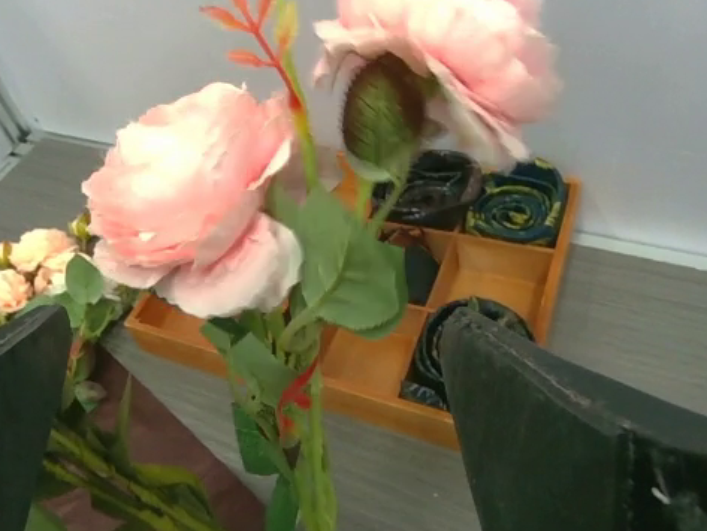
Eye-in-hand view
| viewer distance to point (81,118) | 83.5 centimetres |
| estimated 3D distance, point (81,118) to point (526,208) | 59.2 centimetres |
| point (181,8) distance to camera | 62.4 centimetres |
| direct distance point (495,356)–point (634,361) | 46.7 centimetres |
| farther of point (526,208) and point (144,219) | point (526,208) |
